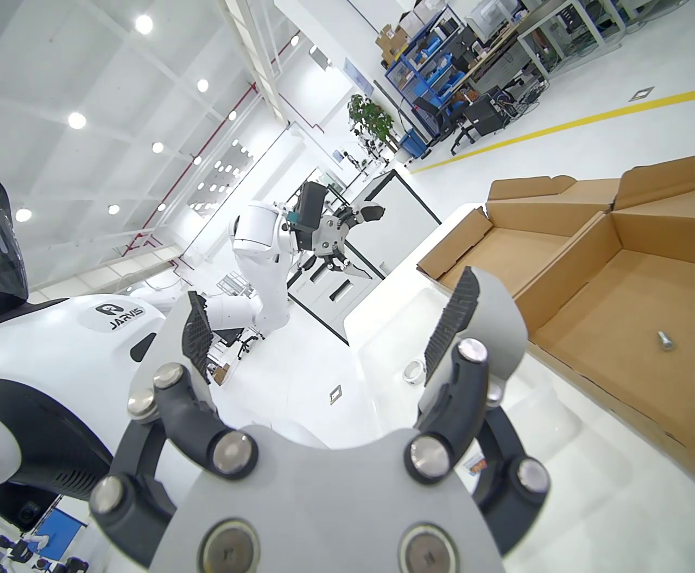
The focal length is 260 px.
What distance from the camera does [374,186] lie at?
112.3 cm

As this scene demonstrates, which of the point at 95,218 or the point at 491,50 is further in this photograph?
the point at 95,218

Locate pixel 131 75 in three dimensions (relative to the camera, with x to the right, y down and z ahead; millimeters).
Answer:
(-2658, -2682, 3210)

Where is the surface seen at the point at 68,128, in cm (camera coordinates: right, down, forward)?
(-332.6, -189.6, 303.5)

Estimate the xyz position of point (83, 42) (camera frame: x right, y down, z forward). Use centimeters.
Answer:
(-267.0, -254.1, 247.5)

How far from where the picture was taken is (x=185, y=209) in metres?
5.99

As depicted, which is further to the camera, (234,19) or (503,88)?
(234,19)

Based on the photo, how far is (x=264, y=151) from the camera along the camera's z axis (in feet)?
19.12

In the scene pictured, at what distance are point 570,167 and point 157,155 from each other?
19.304 feet

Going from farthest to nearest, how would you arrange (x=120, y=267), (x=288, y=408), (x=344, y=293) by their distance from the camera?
(x=120, y=267)
(x=288, y=408)
(x=344, y=293)

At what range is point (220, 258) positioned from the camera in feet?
20.18

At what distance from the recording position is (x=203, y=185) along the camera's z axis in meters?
5.89

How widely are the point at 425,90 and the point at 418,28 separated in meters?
0.76

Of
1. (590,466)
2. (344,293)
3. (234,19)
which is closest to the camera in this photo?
(590,466)

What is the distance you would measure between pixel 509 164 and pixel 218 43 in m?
4.63

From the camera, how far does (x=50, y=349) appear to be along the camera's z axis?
0.30 meters

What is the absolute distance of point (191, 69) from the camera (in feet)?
12.67

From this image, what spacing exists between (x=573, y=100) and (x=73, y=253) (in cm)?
743.7

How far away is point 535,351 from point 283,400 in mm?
2772

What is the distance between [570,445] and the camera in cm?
25.6

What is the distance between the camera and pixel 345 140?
18.701 feet

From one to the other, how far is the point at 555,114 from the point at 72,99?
5.20 m

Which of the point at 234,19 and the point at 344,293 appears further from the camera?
the point at 234,19
